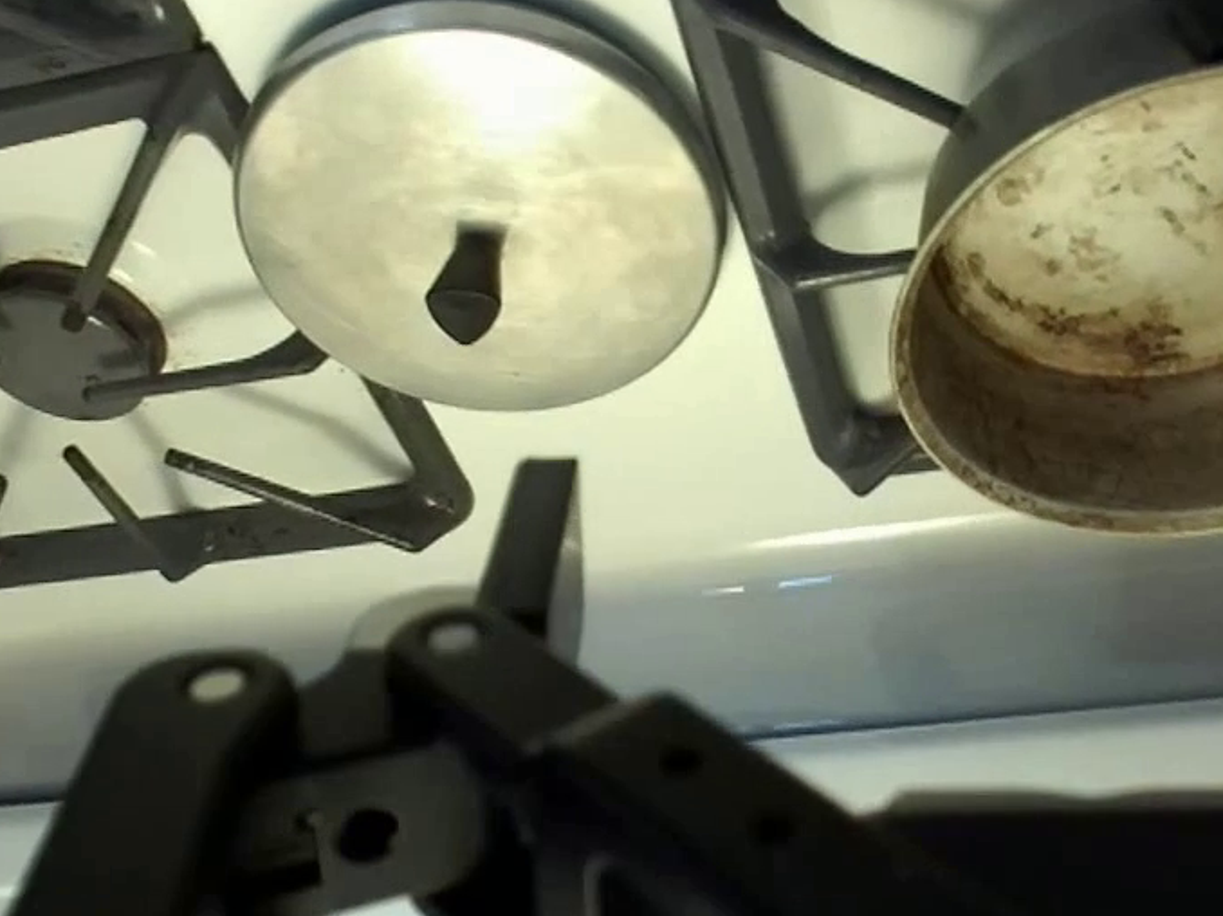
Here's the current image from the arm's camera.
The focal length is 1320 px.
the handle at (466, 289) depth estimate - 15.4 inches
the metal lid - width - 5.9 inches
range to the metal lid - 16.2 inches
